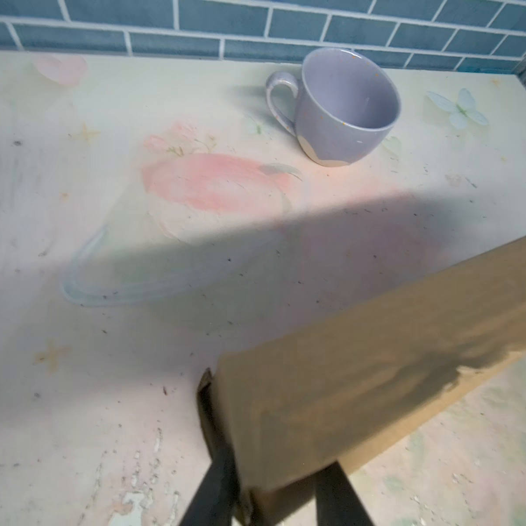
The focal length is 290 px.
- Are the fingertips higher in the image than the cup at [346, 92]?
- No.
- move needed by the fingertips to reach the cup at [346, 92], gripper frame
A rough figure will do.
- 9 cm right, 12 cm up and 36 cm forward to get there.
